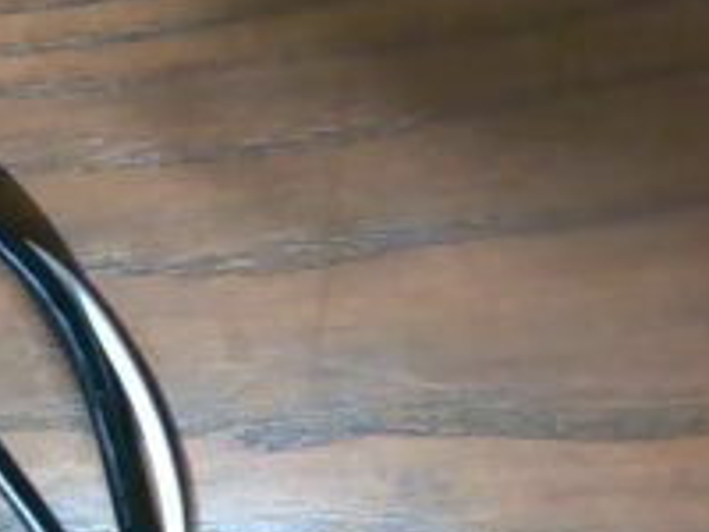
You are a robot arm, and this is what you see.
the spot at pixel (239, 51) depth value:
16.9 cm.
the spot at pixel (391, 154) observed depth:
17.0 cm.
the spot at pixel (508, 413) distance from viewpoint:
17.2 cm.
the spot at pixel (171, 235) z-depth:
17.1 cm.
